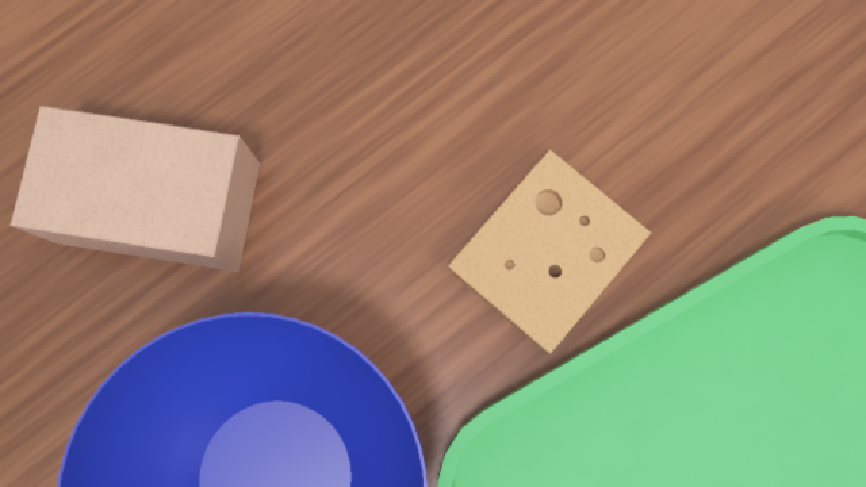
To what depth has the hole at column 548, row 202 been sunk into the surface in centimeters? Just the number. 0.7
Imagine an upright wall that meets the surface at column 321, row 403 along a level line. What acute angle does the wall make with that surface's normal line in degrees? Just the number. 45
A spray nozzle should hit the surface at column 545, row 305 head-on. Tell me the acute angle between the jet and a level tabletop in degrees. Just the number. 90
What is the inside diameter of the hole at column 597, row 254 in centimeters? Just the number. 0.8
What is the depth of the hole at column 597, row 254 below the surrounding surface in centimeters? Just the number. 0.4
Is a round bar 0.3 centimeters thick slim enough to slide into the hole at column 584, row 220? yes
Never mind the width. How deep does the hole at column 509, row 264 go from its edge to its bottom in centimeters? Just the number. 0.4
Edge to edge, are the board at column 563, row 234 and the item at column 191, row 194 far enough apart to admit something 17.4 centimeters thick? no
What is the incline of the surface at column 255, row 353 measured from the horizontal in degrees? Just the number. 57
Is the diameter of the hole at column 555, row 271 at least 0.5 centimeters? yes
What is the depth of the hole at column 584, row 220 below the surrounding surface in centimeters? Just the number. 0.6
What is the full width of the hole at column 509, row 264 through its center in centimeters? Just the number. 0.5
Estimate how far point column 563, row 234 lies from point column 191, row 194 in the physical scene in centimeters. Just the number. 17.4
